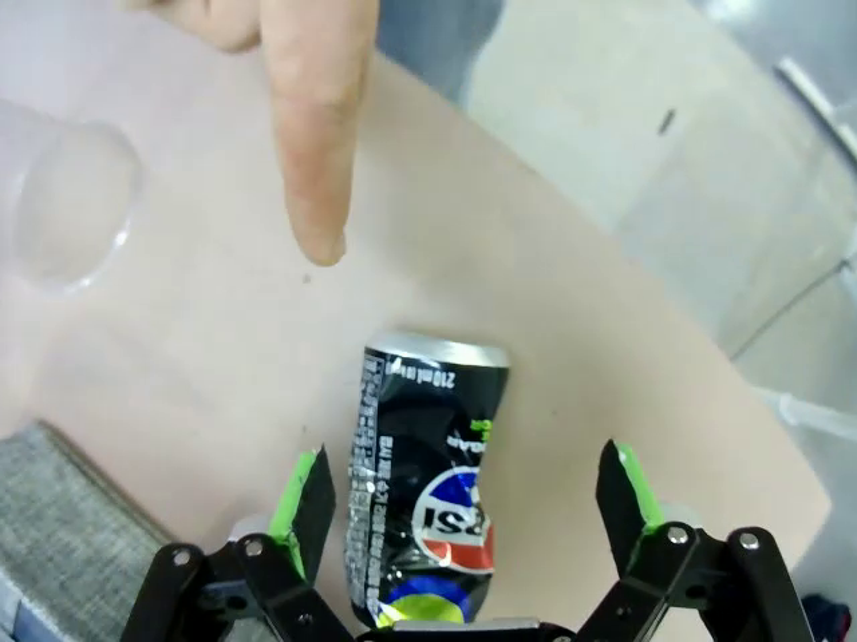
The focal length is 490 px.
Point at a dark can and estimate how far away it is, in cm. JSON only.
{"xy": [430, 482], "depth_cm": 15.1}
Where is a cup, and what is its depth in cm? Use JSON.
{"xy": [66, 201], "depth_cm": 19.2}
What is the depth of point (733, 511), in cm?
19.9
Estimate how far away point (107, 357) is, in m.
0.195
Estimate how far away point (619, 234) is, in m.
1.078
